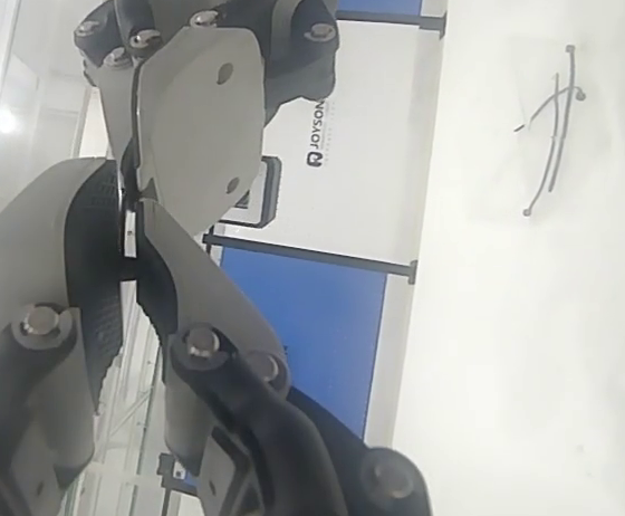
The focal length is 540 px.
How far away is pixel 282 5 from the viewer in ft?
0.538

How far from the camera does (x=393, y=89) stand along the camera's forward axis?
11.090 feet

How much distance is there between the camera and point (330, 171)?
331.9cm

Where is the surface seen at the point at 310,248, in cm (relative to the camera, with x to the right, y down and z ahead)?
(-1.2, -5.6, 328.6)

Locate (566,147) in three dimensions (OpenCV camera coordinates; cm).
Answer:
(16.2, -7.3, 40.7)

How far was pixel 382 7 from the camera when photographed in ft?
10.970

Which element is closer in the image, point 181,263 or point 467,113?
point 181,263

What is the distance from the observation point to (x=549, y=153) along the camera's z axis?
427 millimetres

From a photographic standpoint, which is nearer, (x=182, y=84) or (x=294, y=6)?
(x=182, y=84)

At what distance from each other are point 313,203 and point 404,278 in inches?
25.92

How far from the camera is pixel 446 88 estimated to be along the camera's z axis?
675 mm

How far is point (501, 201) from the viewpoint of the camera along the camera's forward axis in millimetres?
496

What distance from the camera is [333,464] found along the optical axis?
81 mm

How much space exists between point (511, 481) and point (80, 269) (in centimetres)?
38.6

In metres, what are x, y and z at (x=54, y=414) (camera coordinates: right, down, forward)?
(-0.041, 0.026, 0.081)

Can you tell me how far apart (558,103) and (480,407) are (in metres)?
0.233

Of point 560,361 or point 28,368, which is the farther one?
point 560,361

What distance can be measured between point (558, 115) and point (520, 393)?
191mm

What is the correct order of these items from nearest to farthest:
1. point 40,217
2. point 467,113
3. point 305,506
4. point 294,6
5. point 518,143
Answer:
point 305,506 → point 40,217 → point 294,6 → point 518,143 → point 467,113

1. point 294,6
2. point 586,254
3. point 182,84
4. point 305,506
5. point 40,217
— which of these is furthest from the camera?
point 586,254

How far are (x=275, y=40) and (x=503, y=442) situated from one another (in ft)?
1.169

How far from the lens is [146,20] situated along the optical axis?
0.160 meters

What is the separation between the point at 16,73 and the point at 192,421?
5396 millimetres
